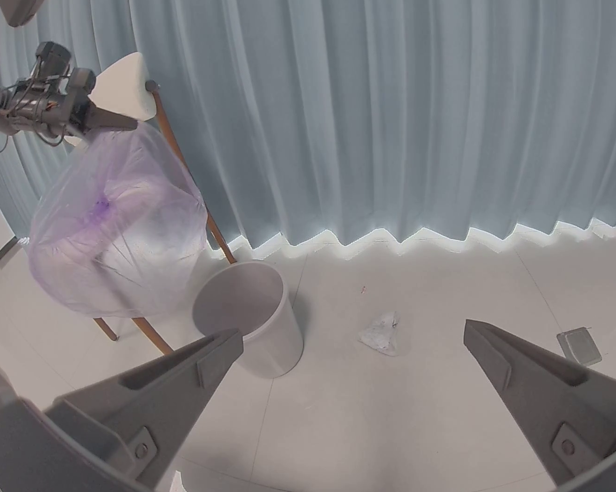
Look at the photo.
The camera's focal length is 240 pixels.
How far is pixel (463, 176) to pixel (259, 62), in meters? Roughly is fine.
0.69m.
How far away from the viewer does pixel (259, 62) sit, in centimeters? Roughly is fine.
54cm.
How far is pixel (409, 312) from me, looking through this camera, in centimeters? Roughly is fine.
65cm.
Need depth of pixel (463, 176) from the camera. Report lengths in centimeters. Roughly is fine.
62cm.
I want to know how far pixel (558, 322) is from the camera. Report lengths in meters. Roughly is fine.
0.45m.
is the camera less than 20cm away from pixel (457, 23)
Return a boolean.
False
